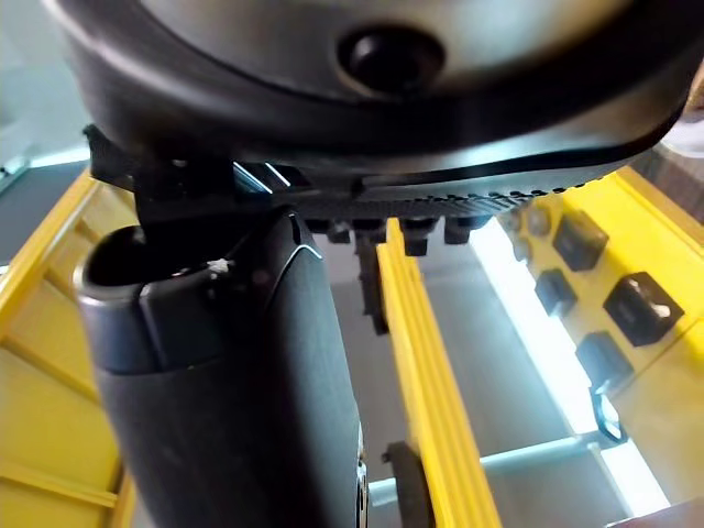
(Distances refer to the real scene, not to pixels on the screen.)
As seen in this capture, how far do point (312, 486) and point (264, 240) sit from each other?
0.166 ft

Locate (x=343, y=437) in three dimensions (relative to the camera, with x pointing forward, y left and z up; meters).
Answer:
(0.086, 0.004, -0.043)

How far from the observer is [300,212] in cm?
8.7

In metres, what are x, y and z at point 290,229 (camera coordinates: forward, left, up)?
(0.073, 0.015, 0.009)

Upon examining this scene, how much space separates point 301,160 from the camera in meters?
0.06

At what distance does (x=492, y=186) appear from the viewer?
0.07 meters

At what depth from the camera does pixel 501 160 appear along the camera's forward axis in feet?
0.20

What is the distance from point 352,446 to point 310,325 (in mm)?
41

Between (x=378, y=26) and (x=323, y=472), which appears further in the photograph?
(x=323, y=472)

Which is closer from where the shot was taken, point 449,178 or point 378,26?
point 378,26

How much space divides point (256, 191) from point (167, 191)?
1.7 centimetres

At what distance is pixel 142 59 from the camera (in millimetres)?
48

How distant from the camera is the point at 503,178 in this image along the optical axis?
67mm

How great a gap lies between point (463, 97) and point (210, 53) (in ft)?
0.13

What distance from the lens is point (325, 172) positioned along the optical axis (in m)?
0.07

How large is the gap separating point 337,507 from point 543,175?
0.09 m

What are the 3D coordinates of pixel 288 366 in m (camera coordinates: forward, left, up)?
(0.061, 0.013, -0.018)

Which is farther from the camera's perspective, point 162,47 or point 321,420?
point 321,420

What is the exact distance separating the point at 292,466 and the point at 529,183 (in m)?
0.07

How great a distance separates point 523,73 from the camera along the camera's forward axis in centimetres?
5.0

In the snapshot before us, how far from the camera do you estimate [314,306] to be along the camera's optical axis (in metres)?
0.08
